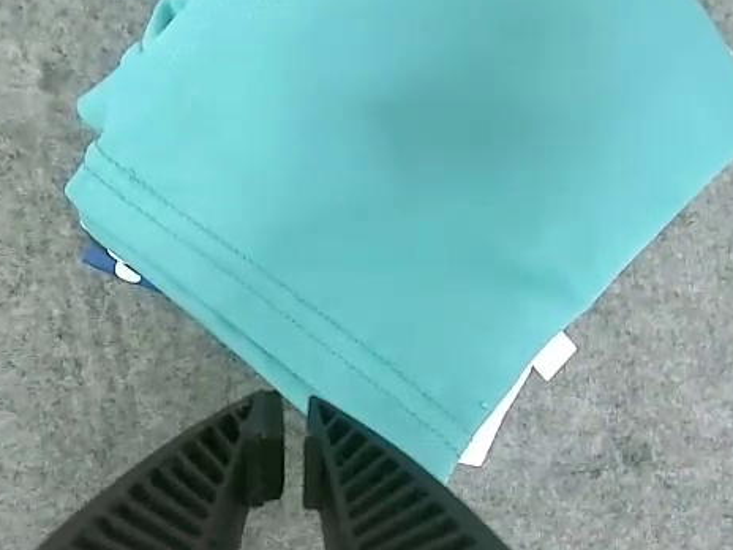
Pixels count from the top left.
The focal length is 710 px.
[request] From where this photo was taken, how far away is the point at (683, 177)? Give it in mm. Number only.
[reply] 214
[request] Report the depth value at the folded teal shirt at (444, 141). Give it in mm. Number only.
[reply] 201
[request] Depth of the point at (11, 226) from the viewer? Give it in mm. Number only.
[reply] 253
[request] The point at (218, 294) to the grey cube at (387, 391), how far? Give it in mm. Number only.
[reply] not in this picture
